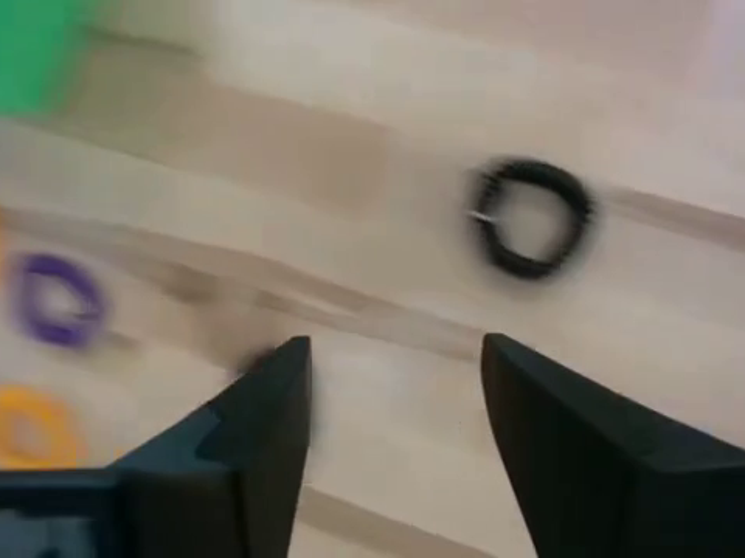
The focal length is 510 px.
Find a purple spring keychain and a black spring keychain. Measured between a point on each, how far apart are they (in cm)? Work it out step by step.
Purple spring keychain: at (42, 268), depth ≈ 26.2 cm
Black spring keychain: at (539, 175), depth ≈ 21.5 cm
Gap across the image ≈ 24.5 cm
Depth gap = 26.2 − 21.5 = 4.7 cm
Distance = √(gap across the image² + depth gap²) = √(24.5² + 4.7²) = 24.9 cm
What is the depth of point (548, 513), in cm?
7.9
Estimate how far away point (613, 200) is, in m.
0.21
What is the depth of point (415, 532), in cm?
24.0
